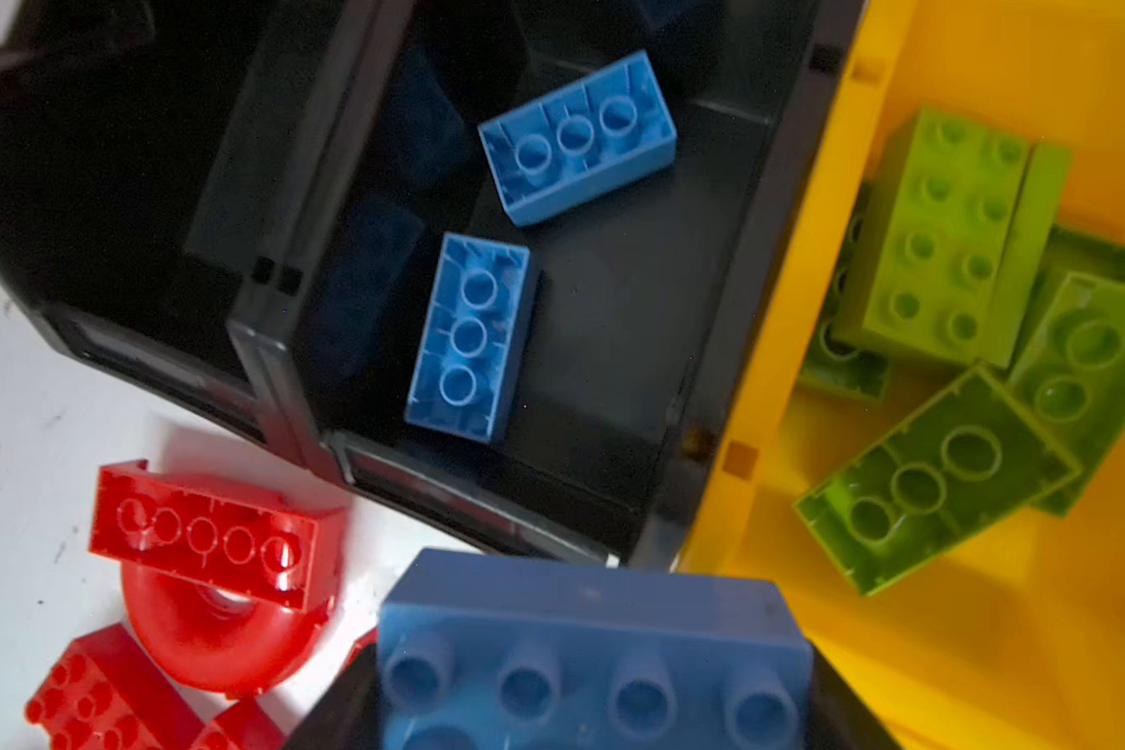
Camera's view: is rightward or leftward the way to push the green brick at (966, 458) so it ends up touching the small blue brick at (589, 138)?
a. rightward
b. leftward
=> b
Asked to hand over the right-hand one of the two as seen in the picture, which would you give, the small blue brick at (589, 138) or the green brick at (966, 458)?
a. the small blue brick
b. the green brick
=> b
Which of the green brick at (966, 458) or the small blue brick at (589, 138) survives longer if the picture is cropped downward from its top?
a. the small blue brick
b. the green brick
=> b
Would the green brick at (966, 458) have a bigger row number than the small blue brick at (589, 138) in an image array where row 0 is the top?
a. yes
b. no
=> a
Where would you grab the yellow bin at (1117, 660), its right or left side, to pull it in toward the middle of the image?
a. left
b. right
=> a
